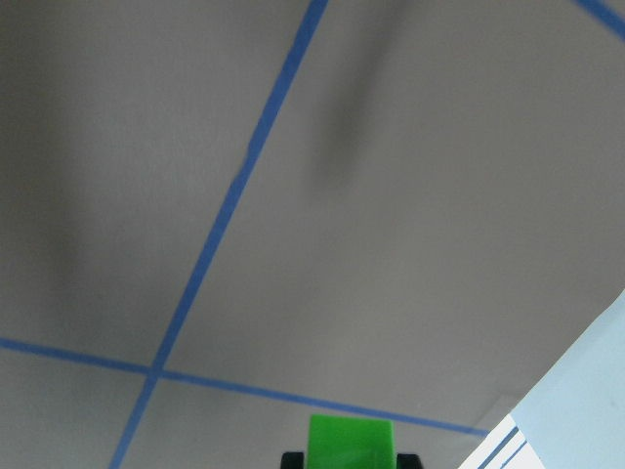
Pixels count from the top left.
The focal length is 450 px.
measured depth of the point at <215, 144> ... 30.4 centimeters.
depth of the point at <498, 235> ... 39.3 centimeters.
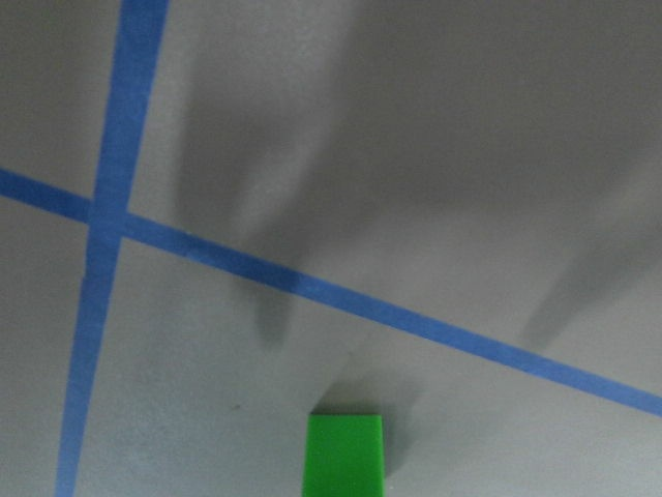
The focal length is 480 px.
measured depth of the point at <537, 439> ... 20.8 centimeters.
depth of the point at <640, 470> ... 22.1 centimeters.
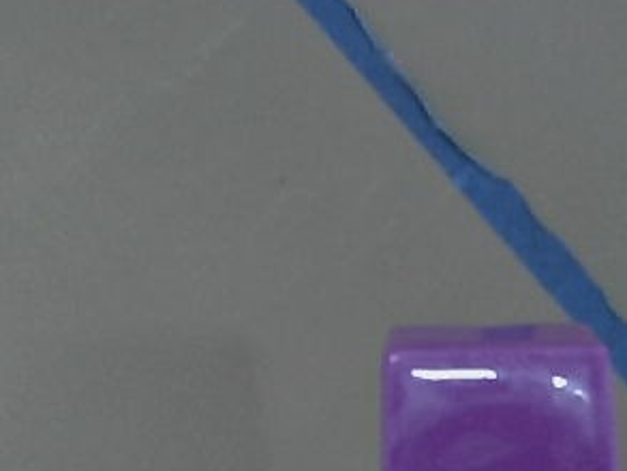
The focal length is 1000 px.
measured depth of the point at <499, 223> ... 21.7 centimeters.
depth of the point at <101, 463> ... 21.4 centimeters.
